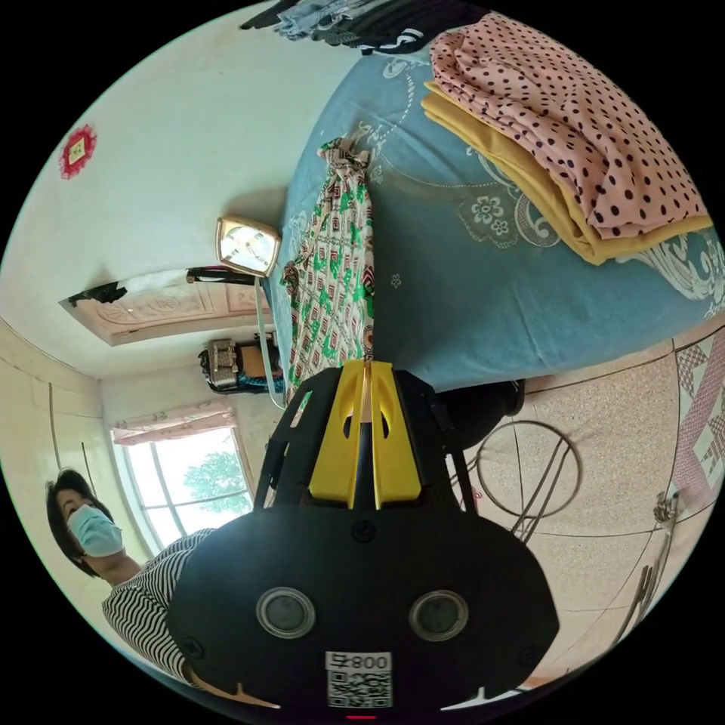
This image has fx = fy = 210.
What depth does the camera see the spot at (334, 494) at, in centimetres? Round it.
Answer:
Maybe 6 centimetres.
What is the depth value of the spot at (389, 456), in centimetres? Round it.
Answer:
7 centimetres, roughly.
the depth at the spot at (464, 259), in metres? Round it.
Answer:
I'd say 0.20 metres.
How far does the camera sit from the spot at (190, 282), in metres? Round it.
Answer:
Somewhere near 0.96 metres.
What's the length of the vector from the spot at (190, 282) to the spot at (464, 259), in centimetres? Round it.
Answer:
It's about 145 centimetres.
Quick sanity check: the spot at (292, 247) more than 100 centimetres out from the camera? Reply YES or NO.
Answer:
NO.
